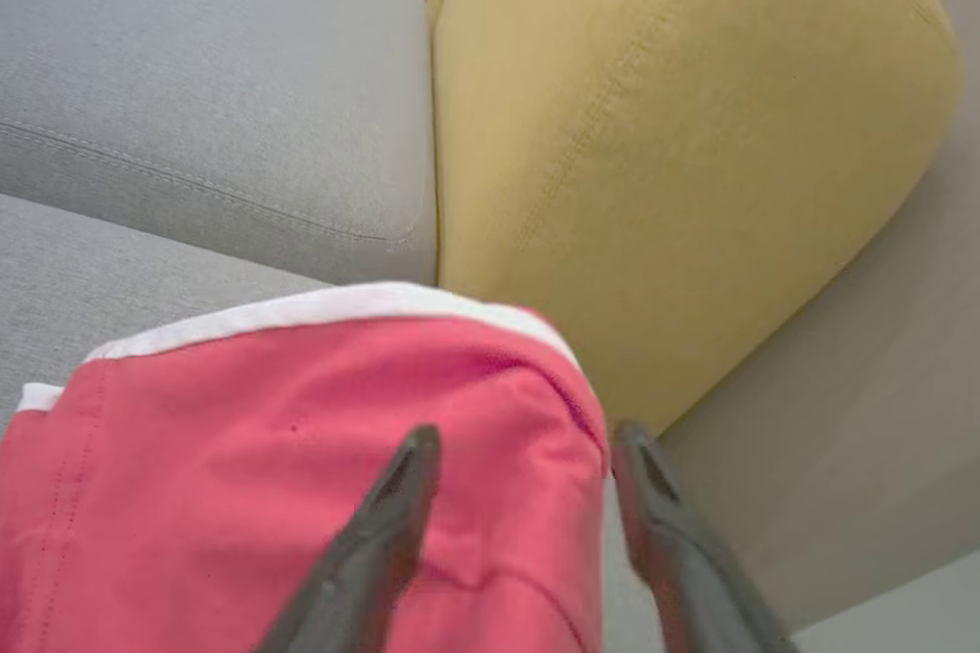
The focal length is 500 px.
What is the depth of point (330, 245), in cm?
40.9
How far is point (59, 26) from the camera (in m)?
0.372
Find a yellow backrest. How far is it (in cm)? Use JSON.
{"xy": [658, 153], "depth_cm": 34.0}
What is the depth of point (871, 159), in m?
0.359
